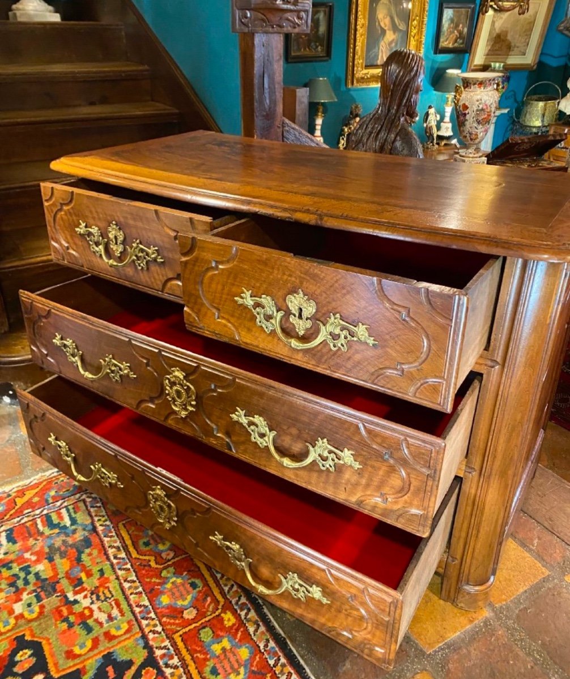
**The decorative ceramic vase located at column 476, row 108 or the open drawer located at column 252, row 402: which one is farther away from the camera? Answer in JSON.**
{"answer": "decorative ceramic vase"}

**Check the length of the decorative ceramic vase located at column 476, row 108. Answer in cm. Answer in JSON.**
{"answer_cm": 41.7}

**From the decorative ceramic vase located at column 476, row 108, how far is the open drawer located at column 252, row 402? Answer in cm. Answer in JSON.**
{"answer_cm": 270.4}

